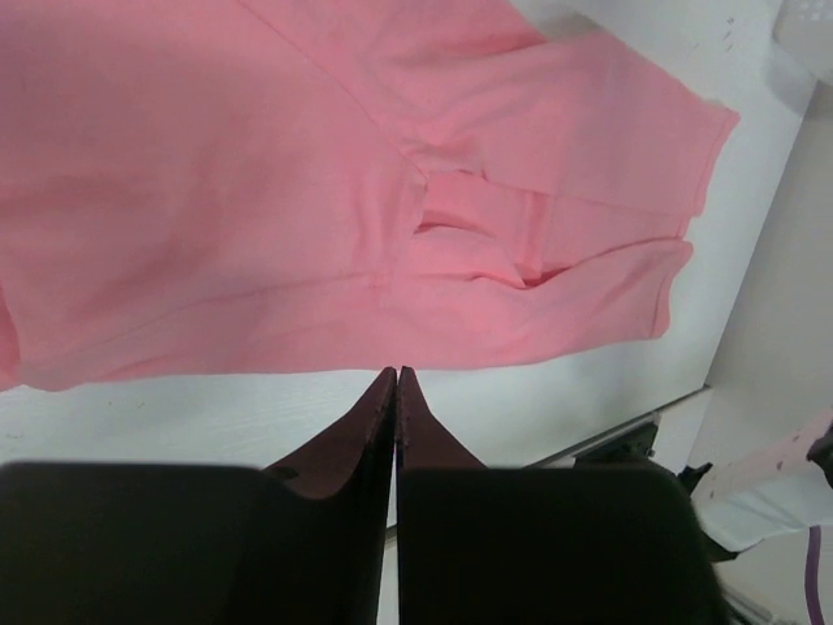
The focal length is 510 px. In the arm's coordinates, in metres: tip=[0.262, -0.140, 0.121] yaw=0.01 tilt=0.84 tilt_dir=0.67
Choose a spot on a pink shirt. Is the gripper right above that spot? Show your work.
Pink shirt: pixel (250, 185)
Where the gripper would land: (238, 278)
Offset right in the picture ≈ 0.010 m
Offset up in the picture ≈ 0.040 m
Picture right, in the arm's axes = (cos(yaw), sin(yaw)) = (cos(0.01), sin(0.01)) = (1.000, 0.010)
Picture up, in the arm's axes = (-sin(yaw), cos(yaw)) = (-0.010, 1.000)
Move = offset right × picture right + offset up × picture up = 0.010 × (1.000, 0.010) + 0.040 × (-0.010, 1.000) = (0.010, 0.040) m
New position = tip + move = (0.262, -0.140) + (0.010, 0.040) = (0.272, -0.100) m
Distance to move = √(0.010² + 0.040²) = 0.041 m
Lined up (within 0.02 m)? 0.041 ≥ 0.02, so no
